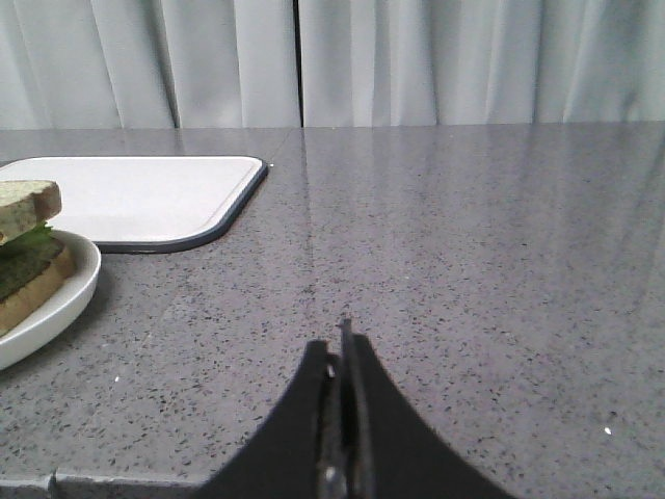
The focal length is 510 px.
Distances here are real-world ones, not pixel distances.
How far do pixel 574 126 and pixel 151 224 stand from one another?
0.58m

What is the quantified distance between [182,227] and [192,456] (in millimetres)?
233

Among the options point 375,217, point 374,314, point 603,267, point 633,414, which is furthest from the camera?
point 375,217

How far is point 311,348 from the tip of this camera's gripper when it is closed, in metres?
0.01

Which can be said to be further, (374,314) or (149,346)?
(374,314)

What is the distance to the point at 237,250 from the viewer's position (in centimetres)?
38.4

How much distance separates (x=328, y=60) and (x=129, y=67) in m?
0.29

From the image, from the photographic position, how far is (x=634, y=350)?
0.26 m

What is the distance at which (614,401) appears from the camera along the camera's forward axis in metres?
0.23

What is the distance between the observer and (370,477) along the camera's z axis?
0.214ft

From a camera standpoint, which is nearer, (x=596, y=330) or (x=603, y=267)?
(x=596, y=330)

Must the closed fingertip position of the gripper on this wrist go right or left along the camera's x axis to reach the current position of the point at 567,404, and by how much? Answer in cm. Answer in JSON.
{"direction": "right", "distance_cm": 10.2}

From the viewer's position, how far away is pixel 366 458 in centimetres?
7.0

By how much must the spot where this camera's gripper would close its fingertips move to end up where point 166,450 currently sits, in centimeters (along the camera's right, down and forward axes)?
(-6.9, 5.5, 9.5)

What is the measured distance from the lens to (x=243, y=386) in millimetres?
245

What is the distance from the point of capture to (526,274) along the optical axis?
33.4 cm

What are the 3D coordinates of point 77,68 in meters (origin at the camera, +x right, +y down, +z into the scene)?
(-0.369, -0.248, 0.757)

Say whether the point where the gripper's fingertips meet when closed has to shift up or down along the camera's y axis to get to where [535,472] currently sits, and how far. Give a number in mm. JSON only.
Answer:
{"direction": "down", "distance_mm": 57}

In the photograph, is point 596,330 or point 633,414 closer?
point 633,414

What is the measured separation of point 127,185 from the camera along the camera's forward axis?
515 mm

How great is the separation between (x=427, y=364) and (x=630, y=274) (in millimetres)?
167

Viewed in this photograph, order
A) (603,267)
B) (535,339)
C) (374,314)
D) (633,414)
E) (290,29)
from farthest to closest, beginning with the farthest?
1. (290,29)
2. (603,267)
3. (374,314)
4. (535,339)
5. (633,414)

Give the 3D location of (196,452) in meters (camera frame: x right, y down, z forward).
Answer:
(-0.054, 0.088, 0.210)

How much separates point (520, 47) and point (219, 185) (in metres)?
0.45

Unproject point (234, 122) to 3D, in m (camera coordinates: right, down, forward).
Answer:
(-0.145, -0.176, 0.783)

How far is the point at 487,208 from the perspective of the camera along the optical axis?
0.44m

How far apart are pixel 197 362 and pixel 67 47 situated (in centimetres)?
66.5
